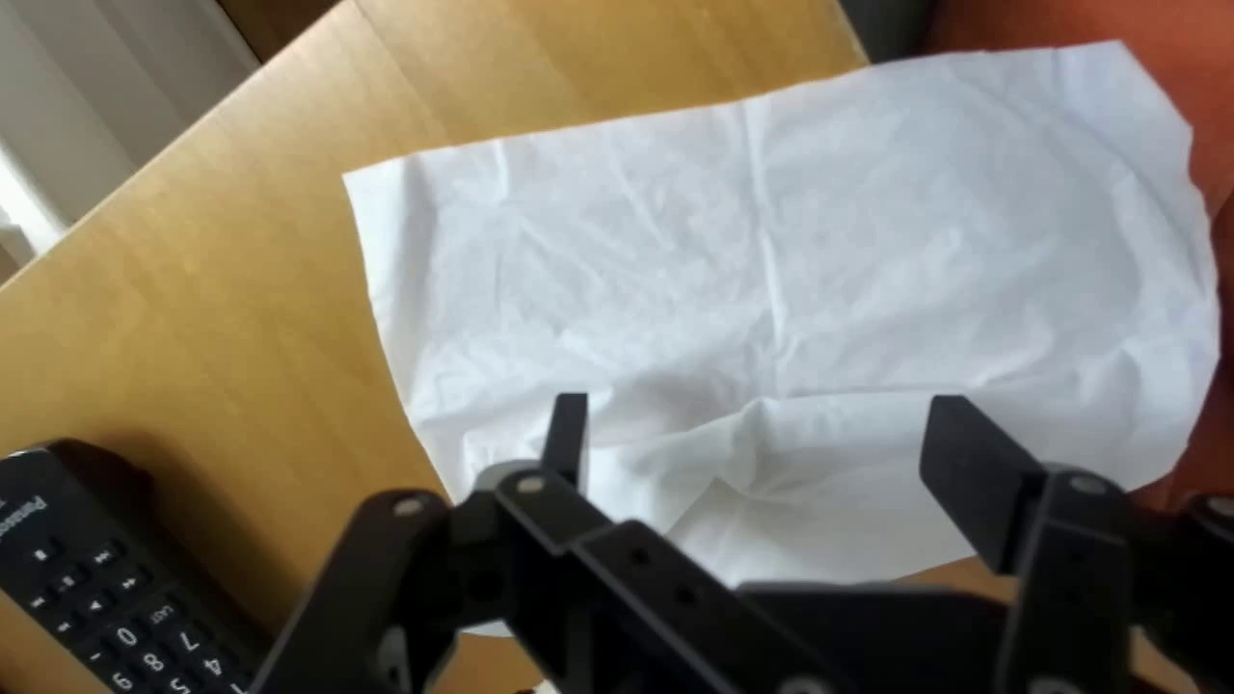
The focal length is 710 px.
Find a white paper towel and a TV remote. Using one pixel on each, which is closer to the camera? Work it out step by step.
White paper towel: at (820, 252), depth ≈ 17.1 cm
TV remote: at (100, 576), depth ≈ 19.7 cm
Comparison: 17.1 < 19.7
Answer: white paper towel
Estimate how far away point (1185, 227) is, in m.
0.17
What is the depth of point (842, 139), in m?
0.16
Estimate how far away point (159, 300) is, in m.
0.20
